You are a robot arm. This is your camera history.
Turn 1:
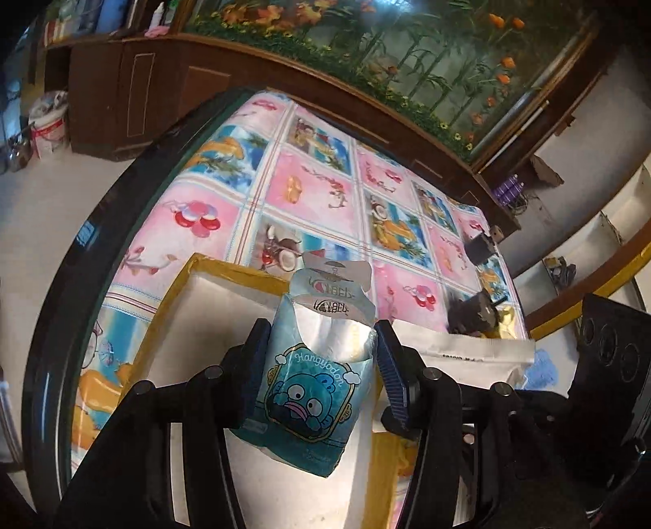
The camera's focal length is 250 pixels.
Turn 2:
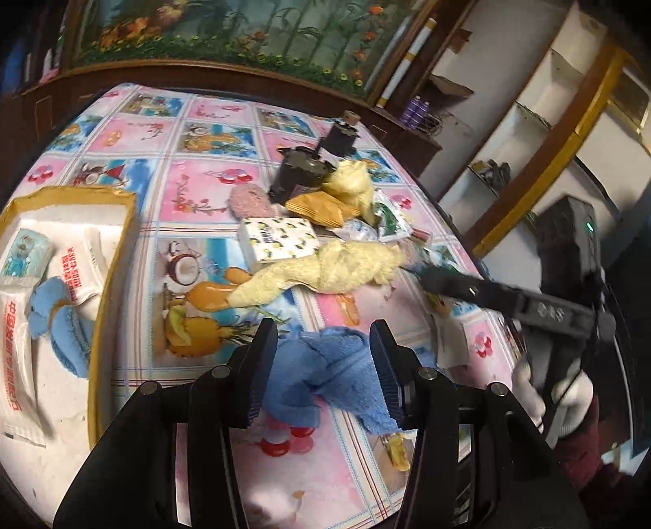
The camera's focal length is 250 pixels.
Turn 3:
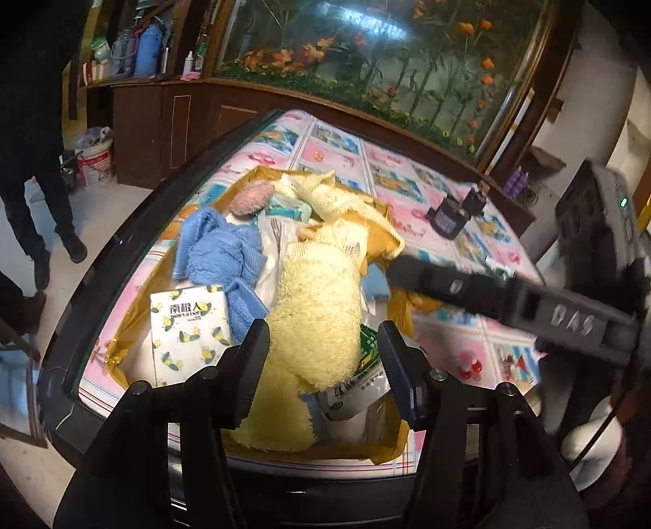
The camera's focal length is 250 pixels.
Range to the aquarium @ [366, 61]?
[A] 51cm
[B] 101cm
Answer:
B
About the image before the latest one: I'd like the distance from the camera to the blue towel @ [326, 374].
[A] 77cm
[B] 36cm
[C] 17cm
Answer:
C
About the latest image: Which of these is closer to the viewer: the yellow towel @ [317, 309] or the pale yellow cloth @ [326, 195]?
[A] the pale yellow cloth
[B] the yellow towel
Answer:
B
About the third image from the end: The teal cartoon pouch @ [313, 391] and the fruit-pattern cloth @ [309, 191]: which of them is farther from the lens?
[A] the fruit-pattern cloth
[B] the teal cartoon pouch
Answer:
A
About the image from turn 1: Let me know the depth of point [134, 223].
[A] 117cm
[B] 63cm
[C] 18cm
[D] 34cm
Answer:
C
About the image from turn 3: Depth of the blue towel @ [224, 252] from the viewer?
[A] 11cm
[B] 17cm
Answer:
B
